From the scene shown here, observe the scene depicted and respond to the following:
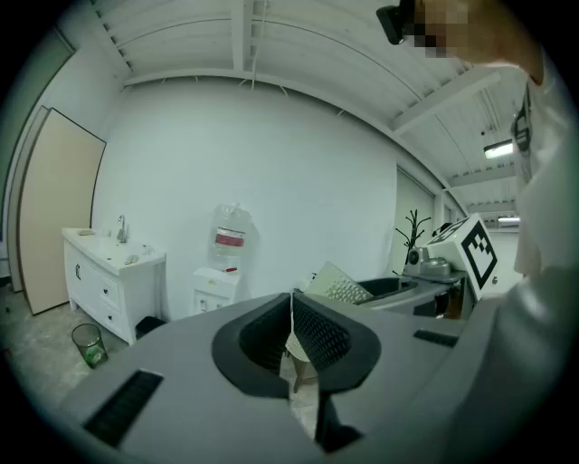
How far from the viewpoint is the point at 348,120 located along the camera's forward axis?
1.27 metres

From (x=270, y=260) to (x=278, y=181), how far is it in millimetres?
654

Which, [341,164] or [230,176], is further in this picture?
[341,164]

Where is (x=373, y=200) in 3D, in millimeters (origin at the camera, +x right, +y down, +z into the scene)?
(898, -327, 1329)

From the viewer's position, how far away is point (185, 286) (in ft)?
3.07

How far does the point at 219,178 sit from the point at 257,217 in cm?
44.3

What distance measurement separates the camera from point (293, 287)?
1.14 m

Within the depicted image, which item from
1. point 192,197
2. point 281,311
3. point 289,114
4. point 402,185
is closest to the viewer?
point 281,311

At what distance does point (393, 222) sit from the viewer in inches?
55.23

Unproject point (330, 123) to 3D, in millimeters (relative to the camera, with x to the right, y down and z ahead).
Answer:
(434, -1149, 1212)

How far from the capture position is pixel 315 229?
117.3 centimetres

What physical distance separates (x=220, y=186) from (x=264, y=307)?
1134 mm

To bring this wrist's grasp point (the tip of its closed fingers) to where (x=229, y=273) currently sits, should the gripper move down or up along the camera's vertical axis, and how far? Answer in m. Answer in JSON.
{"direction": "down", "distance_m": 0.224}

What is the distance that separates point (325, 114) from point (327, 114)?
0.04 m

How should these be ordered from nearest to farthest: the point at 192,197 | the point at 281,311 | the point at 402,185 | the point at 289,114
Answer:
the point at 281,311
the point at 192,197
the point at 289,114
the point at 402,185

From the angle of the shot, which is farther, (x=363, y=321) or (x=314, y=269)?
(x=314, y=269)

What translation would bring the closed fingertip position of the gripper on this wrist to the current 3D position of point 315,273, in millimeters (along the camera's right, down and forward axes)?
(216, 325, 1067)

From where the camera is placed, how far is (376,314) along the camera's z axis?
0.222ft

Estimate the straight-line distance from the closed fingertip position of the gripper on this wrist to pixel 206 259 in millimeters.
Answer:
880

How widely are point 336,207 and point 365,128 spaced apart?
115.6 centimetres

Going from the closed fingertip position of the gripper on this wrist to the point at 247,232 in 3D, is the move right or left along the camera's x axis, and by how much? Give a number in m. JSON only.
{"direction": "left", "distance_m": 0.299}

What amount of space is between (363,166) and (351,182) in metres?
0.28

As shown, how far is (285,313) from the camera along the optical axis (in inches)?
3.89

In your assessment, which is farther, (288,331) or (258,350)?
(288,331)

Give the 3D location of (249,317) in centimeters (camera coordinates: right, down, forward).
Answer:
(-2.4, 5.1, 7.0)

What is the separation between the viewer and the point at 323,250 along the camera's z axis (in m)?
1.20

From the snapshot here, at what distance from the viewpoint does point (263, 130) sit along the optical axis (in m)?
1.06
